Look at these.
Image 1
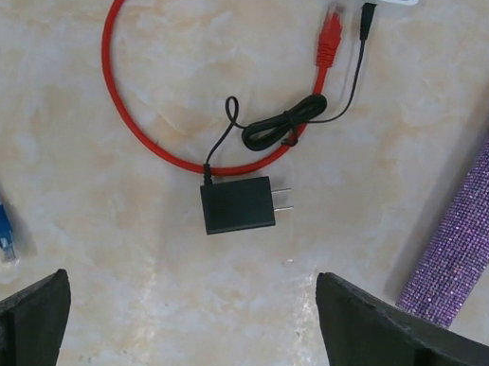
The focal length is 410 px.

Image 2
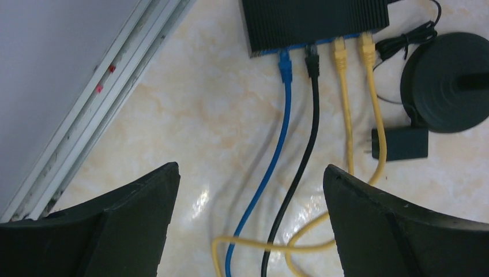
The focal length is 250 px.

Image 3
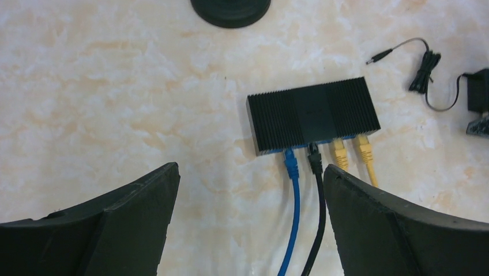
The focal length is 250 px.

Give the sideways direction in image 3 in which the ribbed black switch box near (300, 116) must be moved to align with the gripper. left
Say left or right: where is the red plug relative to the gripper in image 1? right
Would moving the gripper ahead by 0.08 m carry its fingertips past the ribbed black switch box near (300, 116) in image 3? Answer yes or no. no
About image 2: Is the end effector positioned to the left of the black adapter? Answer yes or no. yes
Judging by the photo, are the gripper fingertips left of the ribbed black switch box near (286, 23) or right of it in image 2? left
